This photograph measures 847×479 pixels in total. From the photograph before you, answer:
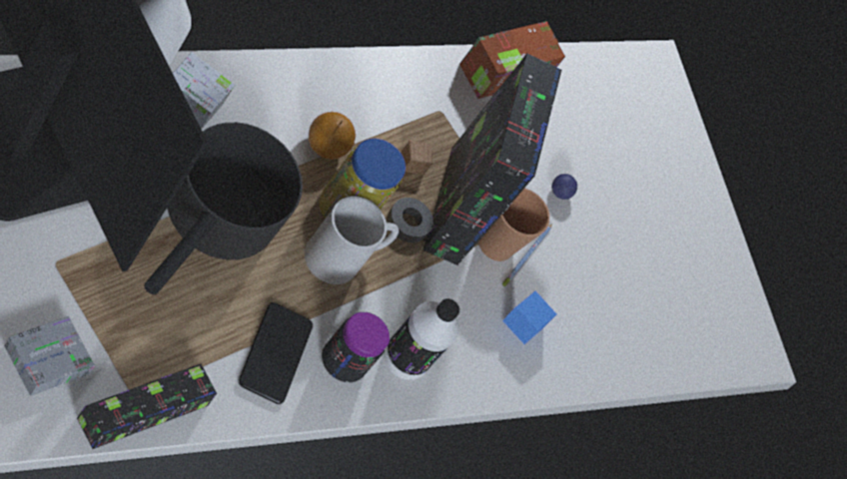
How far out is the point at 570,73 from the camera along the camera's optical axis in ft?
12.183

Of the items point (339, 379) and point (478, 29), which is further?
point (478, 29)

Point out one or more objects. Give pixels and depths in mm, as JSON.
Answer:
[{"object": "pot", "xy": [232, 198], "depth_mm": 3345}, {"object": "phone", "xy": [276, 353], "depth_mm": 3246}]

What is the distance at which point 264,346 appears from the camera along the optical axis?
324.4 cm

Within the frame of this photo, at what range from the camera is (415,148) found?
3476 millimetres

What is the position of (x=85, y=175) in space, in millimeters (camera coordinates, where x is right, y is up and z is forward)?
(-442, 84, 3102)

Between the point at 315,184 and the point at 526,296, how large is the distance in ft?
1.156

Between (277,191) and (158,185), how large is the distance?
17.19 inches

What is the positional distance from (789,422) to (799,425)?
0.023 metres

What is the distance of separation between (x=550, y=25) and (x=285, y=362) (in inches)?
76.70

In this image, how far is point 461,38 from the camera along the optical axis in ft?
16.137

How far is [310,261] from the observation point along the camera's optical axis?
3336 mm

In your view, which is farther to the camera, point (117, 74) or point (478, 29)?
point (478, 29)

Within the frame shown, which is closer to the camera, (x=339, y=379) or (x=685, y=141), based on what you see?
(x=339, y=379)

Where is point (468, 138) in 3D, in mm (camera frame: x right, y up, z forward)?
(66, 148, 3461)

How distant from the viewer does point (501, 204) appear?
3304mm

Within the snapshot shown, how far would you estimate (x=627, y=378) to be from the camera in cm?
347.3

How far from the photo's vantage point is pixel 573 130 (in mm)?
3660
